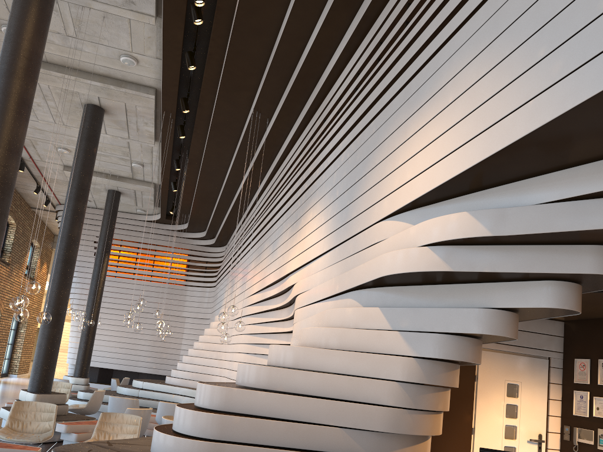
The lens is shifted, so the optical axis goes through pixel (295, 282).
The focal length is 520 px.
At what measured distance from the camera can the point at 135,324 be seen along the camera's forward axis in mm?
9049

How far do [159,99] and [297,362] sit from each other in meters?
7.20

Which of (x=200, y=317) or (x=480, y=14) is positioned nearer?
(x=480, y=14)

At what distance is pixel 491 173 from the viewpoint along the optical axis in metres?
3.08

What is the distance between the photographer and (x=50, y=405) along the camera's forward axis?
7.11m

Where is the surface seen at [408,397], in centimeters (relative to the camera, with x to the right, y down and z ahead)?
(80, 81, 364)

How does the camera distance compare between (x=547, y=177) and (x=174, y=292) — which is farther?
(x=174, y=292)

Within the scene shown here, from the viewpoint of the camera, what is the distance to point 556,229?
285 centimetres

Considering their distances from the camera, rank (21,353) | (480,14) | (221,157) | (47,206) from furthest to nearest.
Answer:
(21,353)
(47,206)
(221,157)
(480,14)

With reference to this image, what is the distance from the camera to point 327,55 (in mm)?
6330

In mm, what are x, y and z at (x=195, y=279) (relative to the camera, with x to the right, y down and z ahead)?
(-3380, -97, 17504)

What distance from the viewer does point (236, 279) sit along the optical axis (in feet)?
39.8

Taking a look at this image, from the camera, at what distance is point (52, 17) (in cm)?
743

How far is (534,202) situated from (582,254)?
0.41m

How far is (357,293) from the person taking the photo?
437 cm

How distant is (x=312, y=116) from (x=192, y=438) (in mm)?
5330

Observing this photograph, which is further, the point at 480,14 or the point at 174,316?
the point at 174,316

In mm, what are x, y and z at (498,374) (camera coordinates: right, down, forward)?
(2224, 1007, 5689)

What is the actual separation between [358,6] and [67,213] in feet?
20.9

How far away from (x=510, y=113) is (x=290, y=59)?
15.5 feet

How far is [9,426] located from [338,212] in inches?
203

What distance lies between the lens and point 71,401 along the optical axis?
11.5 meters

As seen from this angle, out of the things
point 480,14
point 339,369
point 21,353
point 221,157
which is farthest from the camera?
point 21,353
